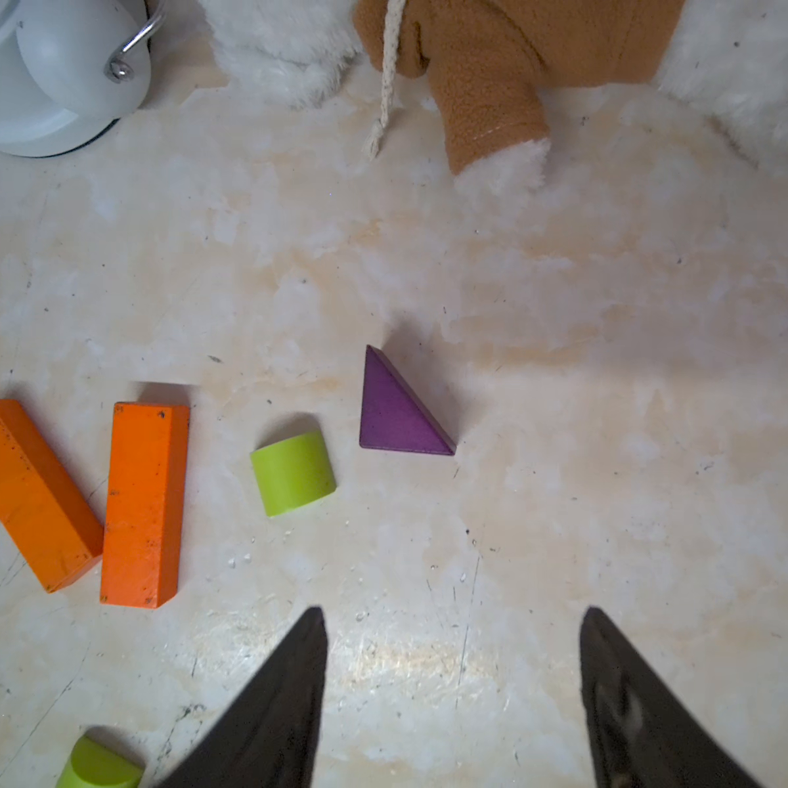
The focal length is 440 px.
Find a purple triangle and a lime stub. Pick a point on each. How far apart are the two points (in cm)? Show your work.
Purple triangle: at (397, 412), depth ≈ 19.4 cm
Lime stub: at (293, 472), depth ≈ 20.9 cm
Gap across the image ≈ 5.7 cm
Depth gap = 20.9 - 19.4 = 1.5 cm
Straight-line distance = √(gap across the image² + depth gap²) = √(5.7² + 1.5²) = 5.9 cm
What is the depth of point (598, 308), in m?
0.222
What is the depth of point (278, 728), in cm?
7.3
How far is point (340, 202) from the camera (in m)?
0.228
